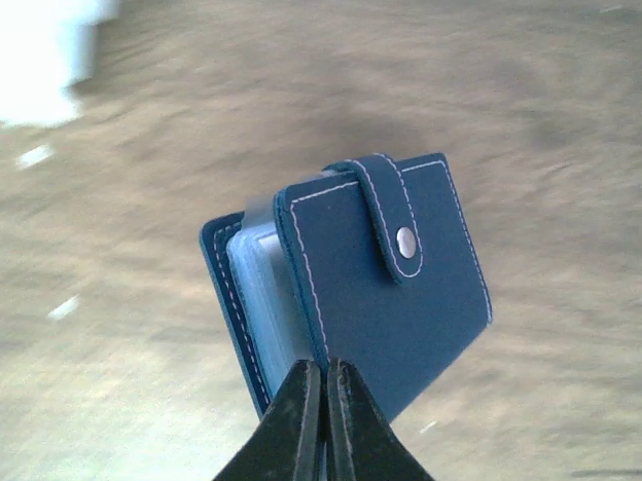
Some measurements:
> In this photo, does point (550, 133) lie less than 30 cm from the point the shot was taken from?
Yes
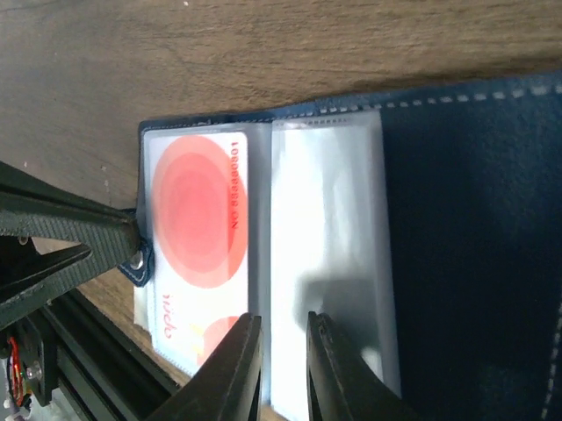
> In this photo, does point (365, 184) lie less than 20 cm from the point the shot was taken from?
Yes
